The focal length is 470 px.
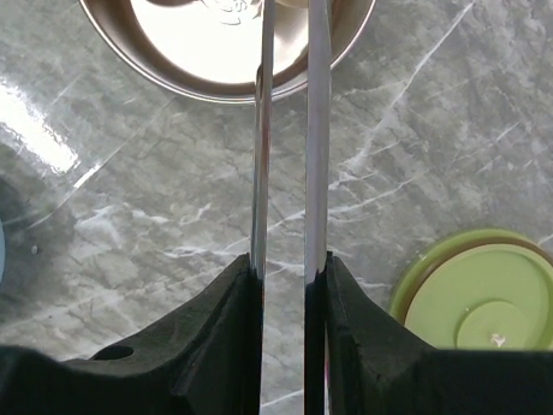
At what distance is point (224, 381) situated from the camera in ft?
0.318

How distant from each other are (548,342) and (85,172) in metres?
0.287

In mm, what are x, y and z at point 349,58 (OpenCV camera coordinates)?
(38, -78, 245)

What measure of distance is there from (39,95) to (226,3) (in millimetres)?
102

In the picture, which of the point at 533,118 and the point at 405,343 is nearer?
the point at 405,343

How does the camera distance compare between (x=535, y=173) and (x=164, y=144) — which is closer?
(x=164, y=144)

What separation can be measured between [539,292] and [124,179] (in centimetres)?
24.9

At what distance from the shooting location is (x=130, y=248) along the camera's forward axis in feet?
0.849

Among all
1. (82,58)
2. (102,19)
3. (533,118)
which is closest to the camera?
(102,19)

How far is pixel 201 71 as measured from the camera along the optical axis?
0.237 metres

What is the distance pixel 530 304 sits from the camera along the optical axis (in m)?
0.280

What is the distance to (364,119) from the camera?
0.833 feet

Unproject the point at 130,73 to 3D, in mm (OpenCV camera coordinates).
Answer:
(-72, -66, 237)

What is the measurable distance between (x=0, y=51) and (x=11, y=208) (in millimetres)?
77

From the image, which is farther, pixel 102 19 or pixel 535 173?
pixel 535 173

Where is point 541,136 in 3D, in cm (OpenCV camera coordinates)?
(15.5, -4.1, 26.6)

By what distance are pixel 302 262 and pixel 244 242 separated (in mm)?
35

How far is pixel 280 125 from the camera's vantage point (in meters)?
0.250

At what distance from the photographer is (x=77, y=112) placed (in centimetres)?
23.9

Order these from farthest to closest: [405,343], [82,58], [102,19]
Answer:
[82,58], [102,19], [405,343]

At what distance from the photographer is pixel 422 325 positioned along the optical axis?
0.273 meters

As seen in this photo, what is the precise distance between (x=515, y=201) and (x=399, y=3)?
0.438 feet

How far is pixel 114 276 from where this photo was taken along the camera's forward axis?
0.859ft
